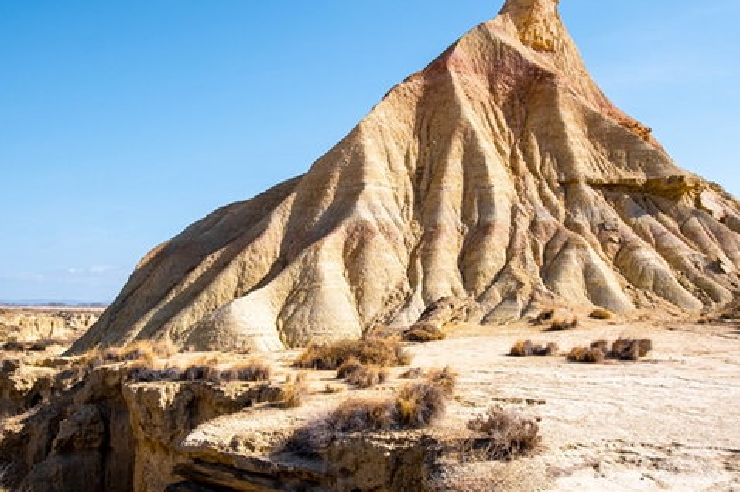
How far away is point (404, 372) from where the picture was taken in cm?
1392

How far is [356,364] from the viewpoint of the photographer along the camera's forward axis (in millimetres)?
13824

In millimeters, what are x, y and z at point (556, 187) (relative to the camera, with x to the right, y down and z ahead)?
(11155, -3423, 39870)

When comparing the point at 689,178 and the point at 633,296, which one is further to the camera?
the point at 689,178

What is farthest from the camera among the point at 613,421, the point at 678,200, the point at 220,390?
the point at 678,200

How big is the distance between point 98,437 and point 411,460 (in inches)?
336

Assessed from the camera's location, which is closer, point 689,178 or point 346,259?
point 346,259

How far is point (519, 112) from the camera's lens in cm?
4414

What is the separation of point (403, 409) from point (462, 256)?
26.4m

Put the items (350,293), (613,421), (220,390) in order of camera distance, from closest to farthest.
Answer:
(613,421), (220,390), (350,293)

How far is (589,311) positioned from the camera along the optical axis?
2957 cm

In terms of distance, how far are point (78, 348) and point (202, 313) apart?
726 cm

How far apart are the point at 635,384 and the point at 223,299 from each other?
2332 centimetres

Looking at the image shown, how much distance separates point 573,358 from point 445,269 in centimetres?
1748

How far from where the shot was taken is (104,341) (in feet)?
110

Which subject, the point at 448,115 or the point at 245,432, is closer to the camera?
the point at 245,432

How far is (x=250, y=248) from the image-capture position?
34.6 metres

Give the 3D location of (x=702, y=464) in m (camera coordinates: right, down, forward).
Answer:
(3.60, 2.38, 7.08)

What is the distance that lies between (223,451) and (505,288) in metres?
24.5

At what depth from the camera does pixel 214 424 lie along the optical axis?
9.65m

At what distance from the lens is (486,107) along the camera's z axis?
142 ft

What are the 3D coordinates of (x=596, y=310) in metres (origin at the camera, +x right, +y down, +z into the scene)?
(9.97, 2.84, 29.06)

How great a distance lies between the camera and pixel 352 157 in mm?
38321
